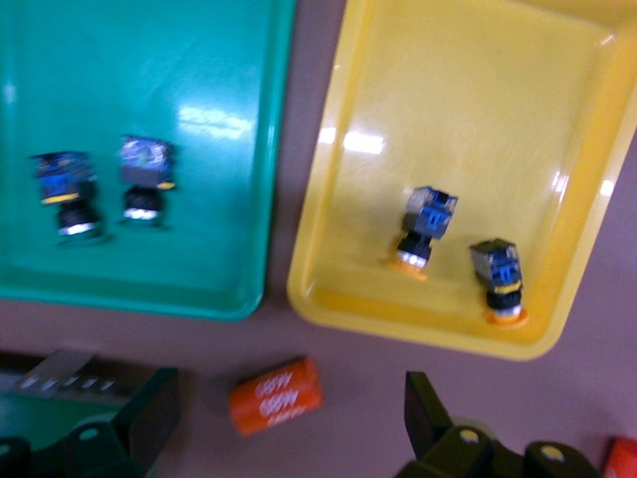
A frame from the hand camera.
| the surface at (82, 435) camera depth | 10.3 cm |
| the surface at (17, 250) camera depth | 34.7 cm |
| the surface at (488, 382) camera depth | 40.3 cm |
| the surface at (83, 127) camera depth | 33.1 cm |
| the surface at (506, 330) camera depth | 38.2 cm |
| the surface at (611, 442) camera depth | 42.5 cm |
